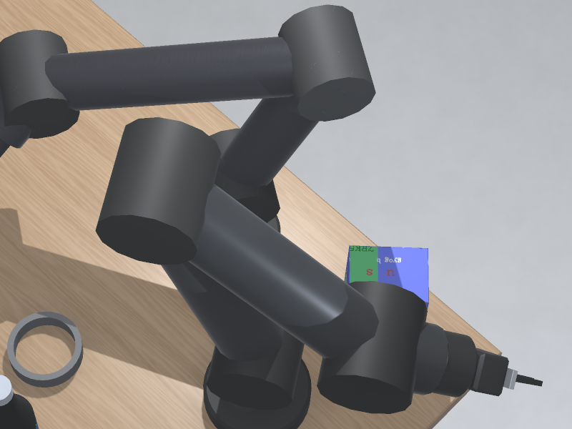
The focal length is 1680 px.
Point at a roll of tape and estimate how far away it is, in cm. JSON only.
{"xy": [33, 324], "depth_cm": 210.0}
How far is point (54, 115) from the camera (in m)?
1.939
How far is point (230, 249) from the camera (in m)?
1.651
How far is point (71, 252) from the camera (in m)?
2.161
